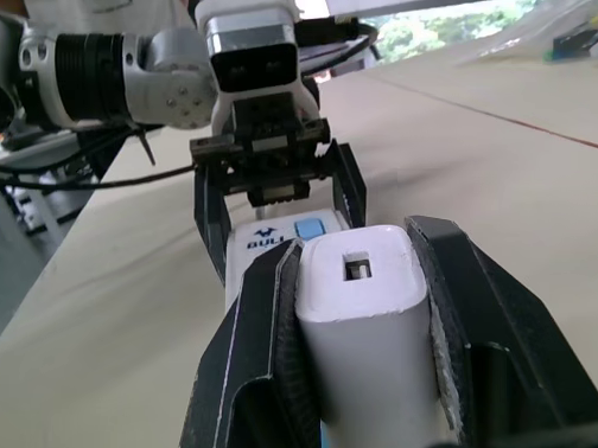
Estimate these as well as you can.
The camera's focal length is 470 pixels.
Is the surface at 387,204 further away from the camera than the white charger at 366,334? yes
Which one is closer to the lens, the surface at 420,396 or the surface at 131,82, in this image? the surface at 420,396
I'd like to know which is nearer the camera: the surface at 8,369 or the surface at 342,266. the surface at 342,266
